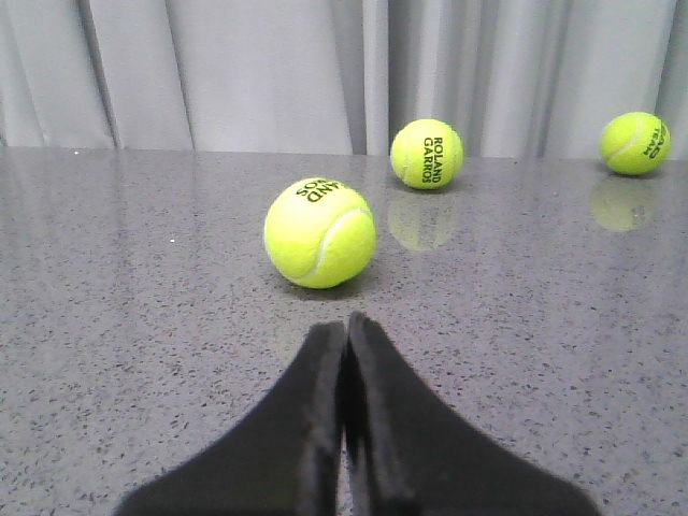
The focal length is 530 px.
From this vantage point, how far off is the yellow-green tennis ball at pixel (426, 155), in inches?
19.3 in
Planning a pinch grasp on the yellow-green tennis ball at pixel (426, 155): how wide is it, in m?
0.069 m
